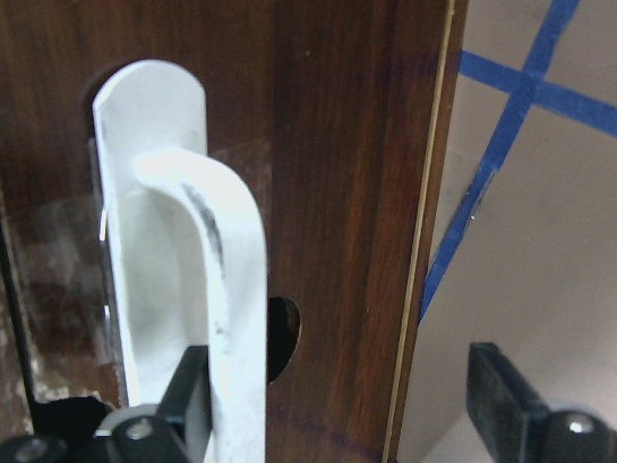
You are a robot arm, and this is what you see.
The spot at pixel (39, 51) and the spot at pixel (368, 183) differ in depth, and the closer of them is the spot at pixel (39, 51).
The range from the camera to the handle located at (229, 301) is 0.12 meters.
The camera is separated from the spot at pixel (429, 434) by 0.30 meters.
